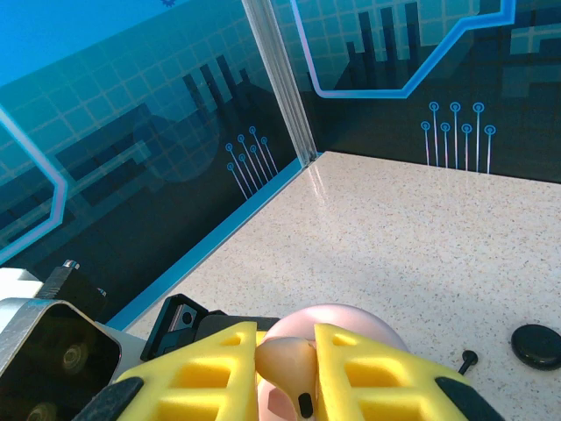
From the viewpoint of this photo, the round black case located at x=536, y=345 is 0.36 meters away.
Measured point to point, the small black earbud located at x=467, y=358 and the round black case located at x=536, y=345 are 0.07 meters apart.
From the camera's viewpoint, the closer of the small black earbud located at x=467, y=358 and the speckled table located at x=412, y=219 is the small black earbud.
